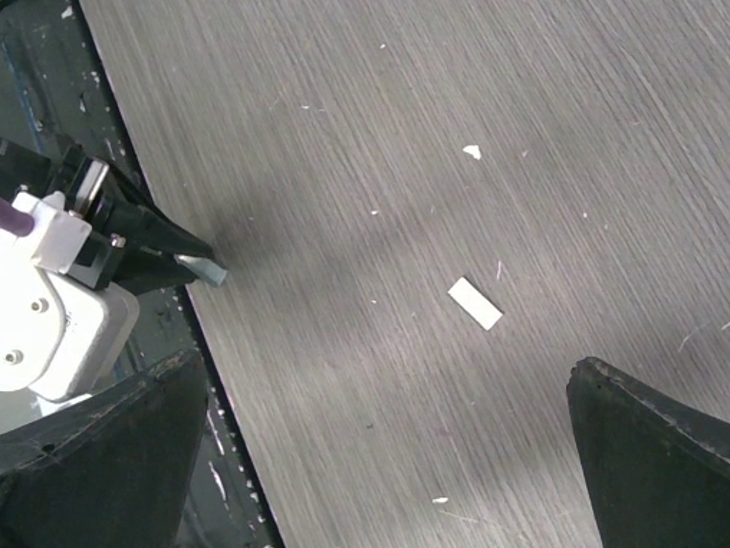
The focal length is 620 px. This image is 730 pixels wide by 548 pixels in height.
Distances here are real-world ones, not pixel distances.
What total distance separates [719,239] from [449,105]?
0.500 ft

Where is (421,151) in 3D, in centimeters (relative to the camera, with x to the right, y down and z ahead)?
(3.2, -6.7, 34.2)

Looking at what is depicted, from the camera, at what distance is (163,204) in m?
0.401

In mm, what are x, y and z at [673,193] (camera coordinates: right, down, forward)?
(149, -39, 293)

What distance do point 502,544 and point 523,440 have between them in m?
0.054

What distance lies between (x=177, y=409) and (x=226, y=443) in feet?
0.822

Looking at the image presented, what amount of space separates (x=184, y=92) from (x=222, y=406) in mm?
198

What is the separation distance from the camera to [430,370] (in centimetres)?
32.9

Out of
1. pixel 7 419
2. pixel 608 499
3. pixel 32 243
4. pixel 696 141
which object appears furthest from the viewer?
pixel 7 419

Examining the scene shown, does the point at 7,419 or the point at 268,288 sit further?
the point at 7,419

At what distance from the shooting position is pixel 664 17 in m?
0.303

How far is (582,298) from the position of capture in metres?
0.304

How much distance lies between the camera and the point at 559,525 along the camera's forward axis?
0.297m

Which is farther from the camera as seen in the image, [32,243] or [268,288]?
[268,288]

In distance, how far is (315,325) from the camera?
35.5cm

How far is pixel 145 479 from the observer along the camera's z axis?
11.6 cm

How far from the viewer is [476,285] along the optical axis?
32.4cm

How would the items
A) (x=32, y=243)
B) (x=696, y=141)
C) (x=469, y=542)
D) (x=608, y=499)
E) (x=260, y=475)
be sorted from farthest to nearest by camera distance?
(x=260, y=475)
(x=469, y=542)
(x=696, y=141)
(x=32, y=243)
(x=608, y=499)

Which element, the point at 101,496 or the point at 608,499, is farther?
the point at 608,499

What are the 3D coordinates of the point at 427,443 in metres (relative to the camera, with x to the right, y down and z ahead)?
(0.034, 0.090, 0.325)

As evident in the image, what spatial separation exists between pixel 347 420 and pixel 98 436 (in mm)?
253

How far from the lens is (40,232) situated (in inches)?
8.04

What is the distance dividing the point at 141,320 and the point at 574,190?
0.889ft
